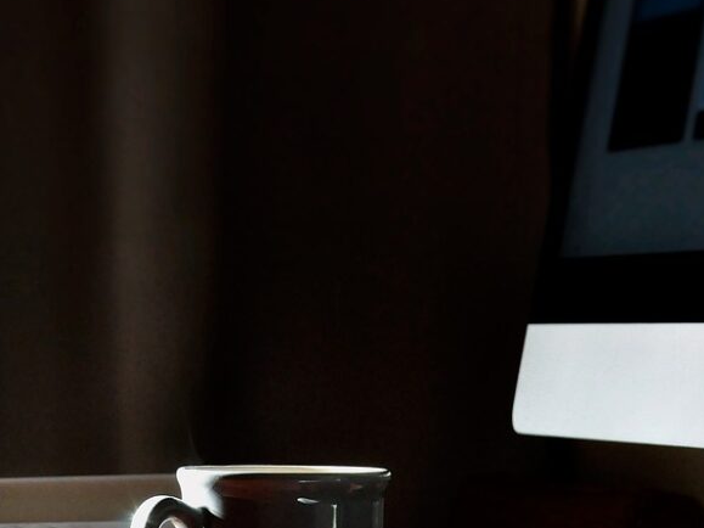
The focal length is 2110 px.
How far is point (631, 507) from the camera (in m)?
1.412
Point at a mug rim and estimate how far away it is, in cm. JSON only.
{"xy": [285, 468], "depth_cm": 93.4}
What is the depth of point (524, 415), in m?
1.309
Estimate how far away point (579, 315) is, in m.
1.285
